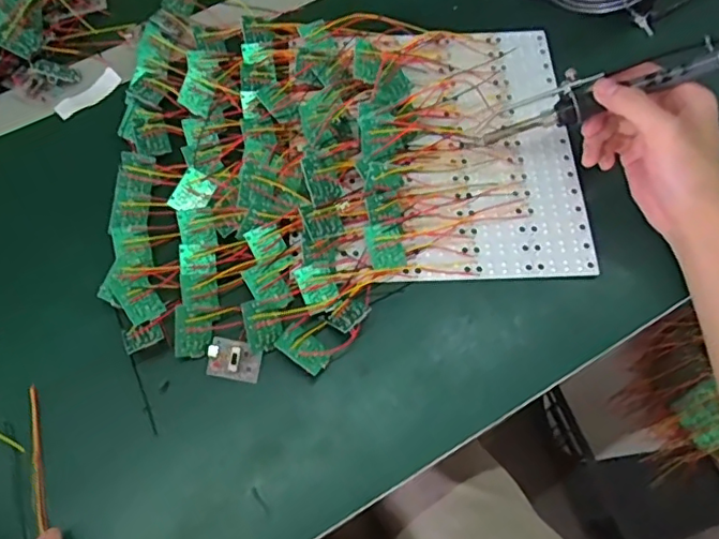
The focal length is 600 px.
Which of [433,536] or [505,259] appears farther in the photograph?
[433,536]

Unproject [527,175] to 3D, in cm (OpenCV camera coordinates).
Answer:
(13.4, -7.5, 49.1)

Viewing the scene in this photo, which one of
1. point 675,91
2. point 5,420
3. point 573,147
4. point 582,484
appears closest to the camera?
point 5,420

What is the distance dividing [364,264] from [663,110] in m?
0.230

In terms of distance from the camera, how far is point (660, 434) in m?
1.161

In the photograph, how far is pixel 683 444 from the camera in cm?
114.9

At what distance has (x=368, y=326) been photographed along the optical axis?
1.435ft

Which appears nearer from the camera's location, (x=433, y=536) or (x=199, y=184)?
(x=199, y=184)

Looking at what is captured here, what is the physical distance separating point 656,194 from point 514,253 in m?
0.108

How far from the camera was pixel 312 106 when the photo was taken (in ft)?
1.578

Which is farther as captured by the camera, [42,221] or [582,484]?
[582,484]

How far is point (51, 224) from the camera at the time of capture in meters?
0.460

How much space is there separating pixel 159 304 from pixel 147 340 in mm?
31

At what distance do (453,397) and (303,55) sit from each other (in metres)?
0.307

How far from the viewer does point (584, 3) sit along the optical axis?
0.546 m

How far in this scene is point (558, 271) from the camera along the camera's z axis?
457 millimetres

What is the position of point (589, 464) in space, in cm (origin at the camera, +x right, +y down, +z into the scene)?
(38.9, 33.1, 104.7)

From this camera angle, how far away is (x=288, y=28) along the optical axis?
21.32 inches

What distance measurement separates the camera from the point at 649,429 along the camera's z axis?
1157 mm

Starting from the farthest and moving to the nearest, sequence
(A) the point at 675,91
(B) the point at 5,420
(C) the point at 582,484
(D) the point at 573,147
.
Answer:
(C) the point at 582,484, (D) the point at 573,147, (A) the point at 675,91, (B) the point at 5,420

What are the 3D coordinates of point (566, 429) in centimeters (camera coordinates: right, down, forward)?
(35.5, 27.5, 106.1)

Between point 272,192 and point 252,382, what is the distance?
142 mm

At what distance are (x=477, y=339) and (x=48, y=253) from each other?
0.327 meters
